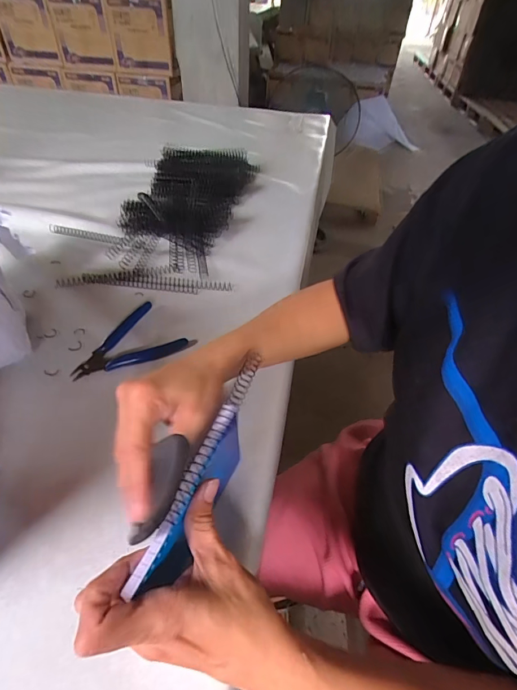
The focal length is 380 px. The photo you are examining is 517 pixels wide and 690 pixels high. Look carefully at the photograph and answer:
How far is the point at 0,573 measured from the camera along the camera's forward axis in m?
0.271

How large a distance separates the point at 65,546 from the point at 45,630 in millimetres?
51

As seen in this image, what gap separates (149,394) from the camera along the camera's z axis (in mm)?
260

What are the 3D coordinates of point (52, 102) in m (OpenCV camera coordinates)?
(-0.545, -0.642, 1.002)

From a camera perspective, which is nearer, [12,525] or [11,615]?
[11,615]

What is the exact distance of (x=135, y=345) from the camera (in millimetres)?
429

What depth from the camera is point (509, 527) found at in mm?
230

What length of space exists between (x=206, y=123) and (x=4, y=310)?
87.6 centimetres

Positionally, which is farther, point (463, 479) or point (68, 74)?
point (68, 74)

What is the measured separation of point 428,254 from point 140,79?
1.984 meters

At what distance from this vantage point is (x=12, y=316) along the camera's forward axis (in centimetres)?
38.1

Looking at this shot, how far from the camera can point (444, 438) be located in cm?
26.7

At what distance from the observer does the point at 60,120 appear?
93.6 centimetres

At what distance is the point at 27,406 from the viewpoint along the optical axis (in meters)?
0.374

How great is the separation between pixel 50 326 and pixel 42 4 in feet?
5.863

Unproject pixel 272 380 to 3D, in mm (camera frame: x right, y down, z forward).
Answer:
(14, 37, 393)

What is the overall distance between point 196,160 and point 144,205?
0.202 metres

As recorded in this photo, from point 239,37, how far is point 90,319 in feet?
5.532

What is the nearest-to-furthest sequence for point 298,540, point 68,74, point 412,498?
point 412,498 < point 298,540 < point 68,74

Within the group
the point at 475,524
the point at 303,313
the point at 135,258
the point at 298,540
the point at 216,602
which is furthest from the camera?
the point at 135,258

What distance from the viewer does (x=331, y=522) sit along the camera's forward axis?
17.60 inches

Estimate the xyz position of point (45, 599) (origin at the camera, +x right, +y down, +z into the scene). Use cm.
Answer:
(-14.7, 17.6, 26.2)

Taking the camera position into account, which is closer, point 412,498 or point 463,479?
point 463,479
